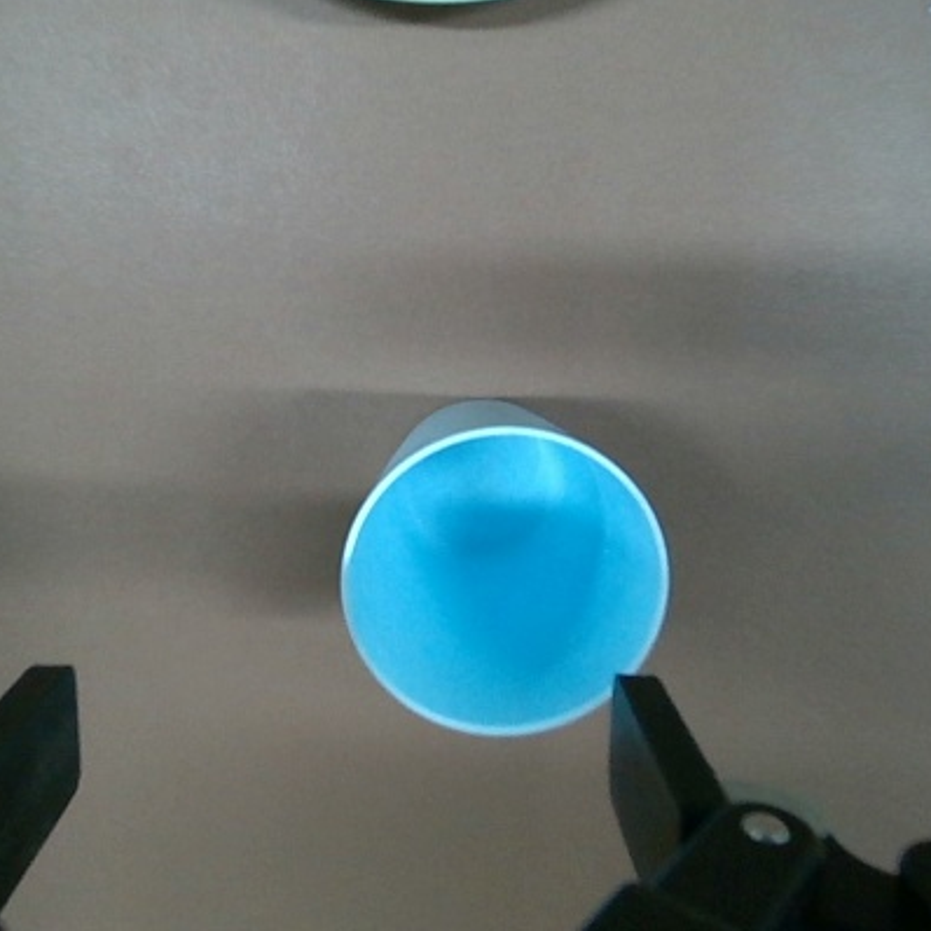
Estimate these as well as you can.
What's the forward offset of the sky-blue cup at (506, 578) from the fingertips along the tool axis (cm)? 12cm
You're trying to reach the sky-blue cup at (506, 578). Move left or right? right
